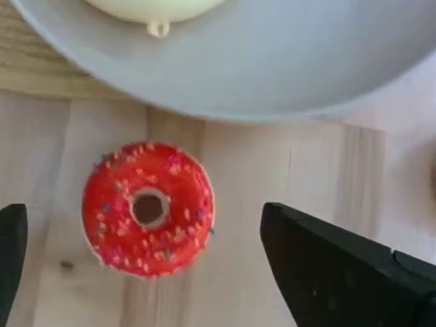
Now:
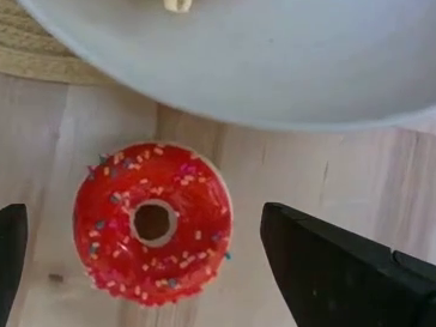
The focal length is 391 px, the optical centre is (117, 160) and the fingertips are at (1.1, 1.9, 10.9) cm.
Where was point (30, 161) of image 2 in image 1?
[41, 165]
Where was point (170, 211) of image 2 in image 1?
[162, 198]
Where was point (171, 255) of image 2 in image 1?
[166, 231]
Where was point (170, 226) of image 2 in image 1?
[163, 210]
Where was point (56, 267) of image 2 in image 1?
[67, 255]
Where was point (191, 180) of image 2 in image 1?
[177, 168]
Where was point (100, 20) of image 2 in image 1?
[97, 45]
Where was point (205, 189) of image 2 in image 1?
[190, 175]
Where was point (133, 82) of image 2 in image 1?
[129, 88]
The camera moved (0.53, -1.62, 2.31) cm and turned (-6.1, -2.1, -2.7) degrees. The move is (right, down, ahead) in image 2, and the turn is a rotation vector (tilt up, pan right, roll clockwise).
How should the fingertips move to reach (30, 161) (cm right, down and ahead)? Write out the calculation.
In image 1: (41, 165)
Lens distortion: small
Without the rotation = (41, 165) rotated by (6.1, 2.1, 2.7) degrees = (56, 120)
Parallax in y = 120 - 161 = -41 px
Pixels from centre = 120 - 160 = -40 px
Depth = (focal length * move down - pixels from centre * move ahead) / parallax = (391 * (-1.62) - (-40) * 2.31) / (-41) = (-633.42 - (-92.4)) / (-41) = -541.02 / (-41) = 13.2 cm
Right of the camera = (x - centre x) * depth / focal length = (30 - 117) * 13.2 / 391 = -2.9 cm
Down from the camera = (y - centre y) * depth / focal length = (161 - 160) * 13.2 / 391 = 0.0 cm
From the fingertips = (right, down, depth) - fingertips = (-2.9, 0.0, 13.2) - (1.1, 1.9, 10.9) = (-4.0, -1.9, 2.3) cm
Is that point where the fingertips would close? no
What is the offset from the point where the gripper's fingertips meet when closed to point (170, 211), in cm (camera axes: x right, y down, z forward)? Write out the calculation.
In image 1: (162, 198)
Lens distortion: small
Without the rotation = (162, 198) rotated by (6.1, 2.1, 2.7) degrees = (175, 159)
Parallax in y = 159 - 211 = -52 px
Pixels from centre = 159 - 160 = -1 px
Depth = (focal length * move down - pixels from centre * move ahead) / parallax = (391 * (-1.62) - (-1) * 2.31) / (-52) = (-633.42 - (-2.31)) / (-52) = -631.11 / (-52) = 12.1 cm
Right of the camera = (x - centre x) * depth / focal length = (170 - 117) * 12.1 / 391 = 1.6 cm
Down from the camera = (y - centre y) * depth / focal length = (211 - 160) * 12.1 / 391 = 1.6 cm
From the fingertips = (right, down, depth) - fingertips = (1.6, 1.6, 12.1) - (1.1, 1.9, 10.9) = (0.5, -0.3, 1.2) cm
Is that point where the fingertips would close? maybe
